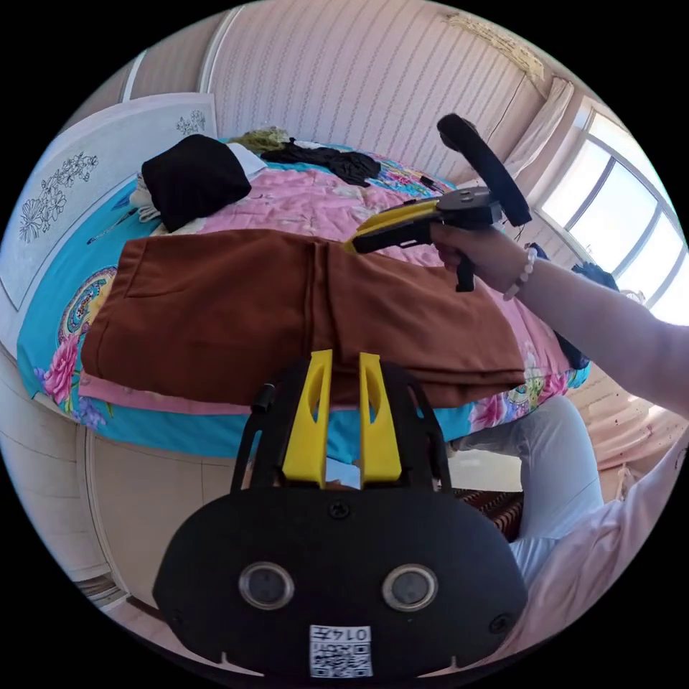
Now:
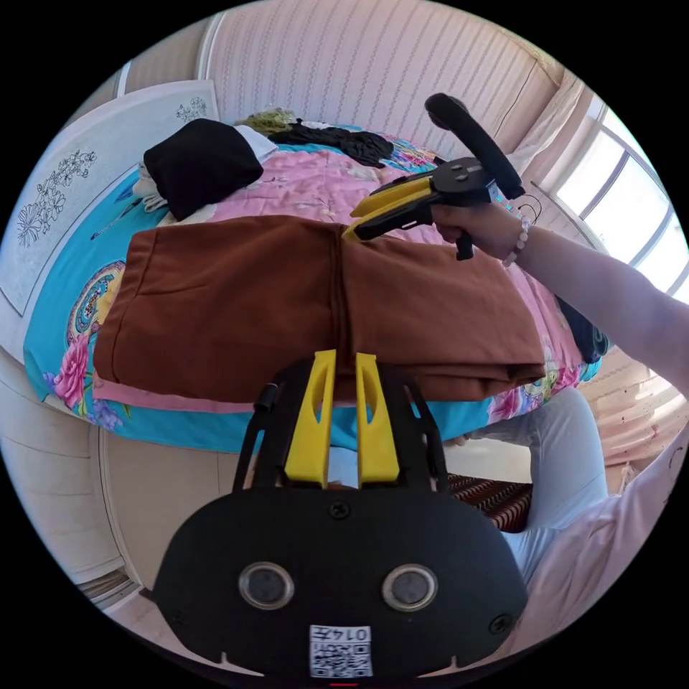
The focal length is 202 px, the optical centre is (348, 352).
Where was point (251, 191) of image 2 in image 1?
[239, 207]
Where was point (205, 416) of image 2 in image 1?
[182, 418]
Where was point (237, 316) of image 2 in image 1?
[213, 320]
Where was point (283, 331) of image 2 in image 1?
[255, 336]
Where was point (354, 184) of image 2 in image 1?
[337, 202]
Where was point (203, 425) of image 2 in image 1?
[180, 427]
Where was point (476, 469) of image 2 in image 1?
[466, 480]
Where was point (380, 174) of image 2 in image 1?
[365, 192]
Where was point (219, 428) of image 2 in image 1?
[196, 431]
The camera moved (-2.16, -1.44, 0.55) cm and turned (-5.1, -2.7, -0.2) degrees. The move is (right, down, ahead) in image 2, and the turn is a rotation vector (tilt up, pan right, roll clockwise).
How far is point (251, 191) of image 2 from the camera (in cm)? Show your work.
Match in image 1: (239, 207)
Lens distortion: too large to triangulate
Depth by eye ≈ 32.1 cm
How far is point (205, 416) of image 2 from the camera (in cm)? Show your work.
Match in image 1: (182, 418)
Lens distortion: too large to triangulate
Depth by eye ≈ 19.9 cm
